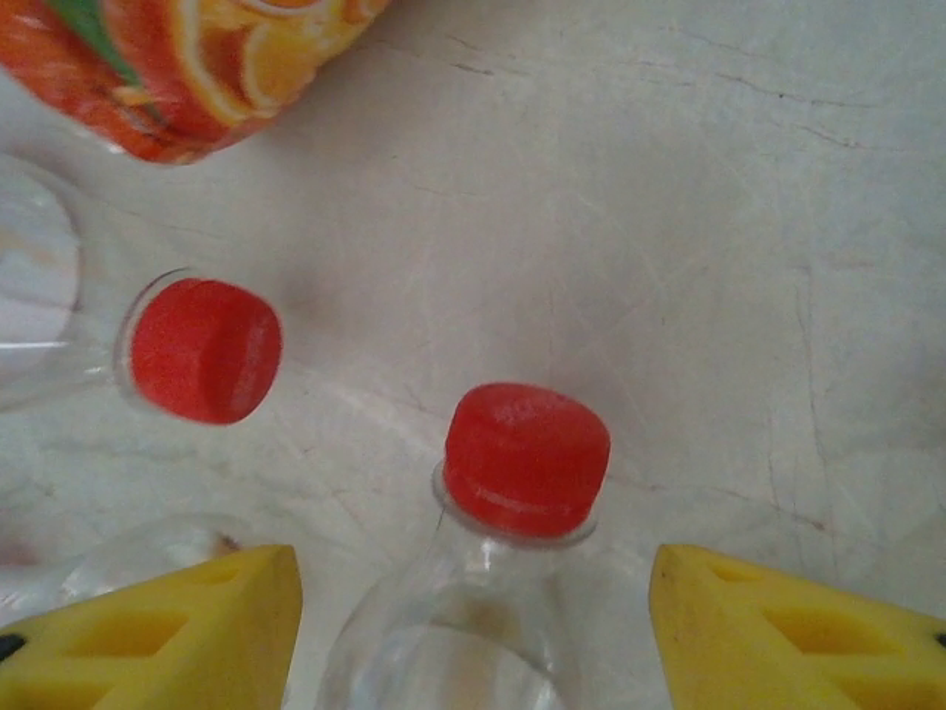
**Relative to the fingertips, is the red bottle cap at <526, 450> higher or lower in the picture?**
Higher.

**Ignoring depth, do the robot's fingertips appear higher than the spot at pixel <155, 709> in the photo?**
Yes.

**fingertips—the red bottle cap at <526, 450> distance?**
0.022 meters.

